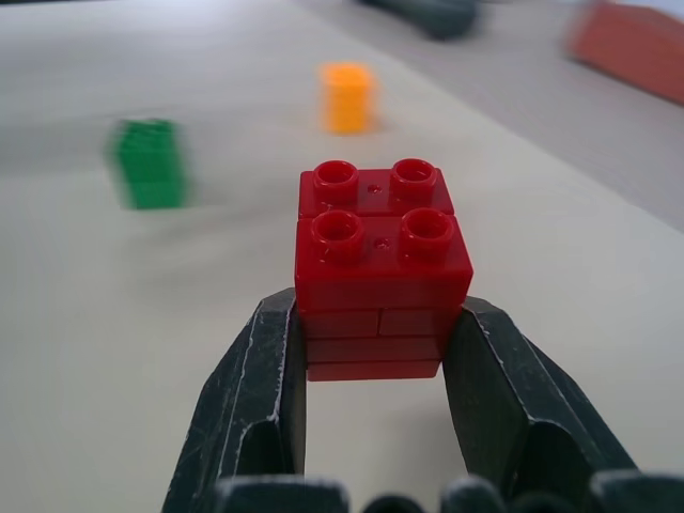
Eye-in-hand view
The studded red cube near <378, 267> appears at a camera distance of 7 centimeters.
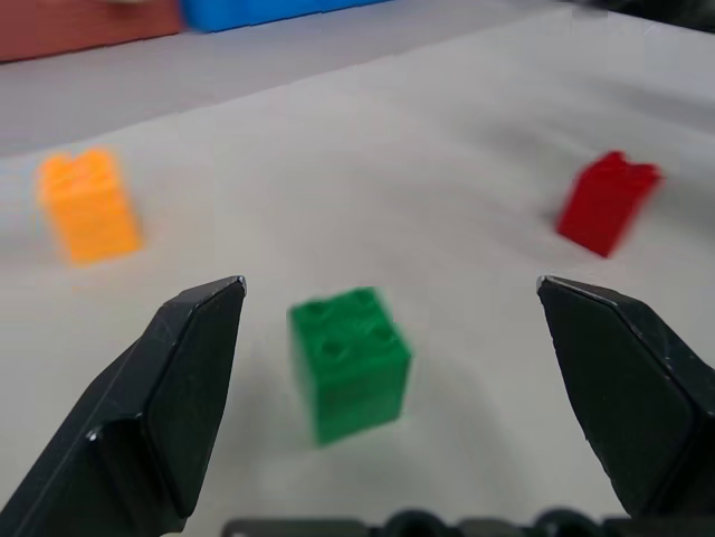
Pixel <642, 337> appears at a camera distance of 7 centimeters.
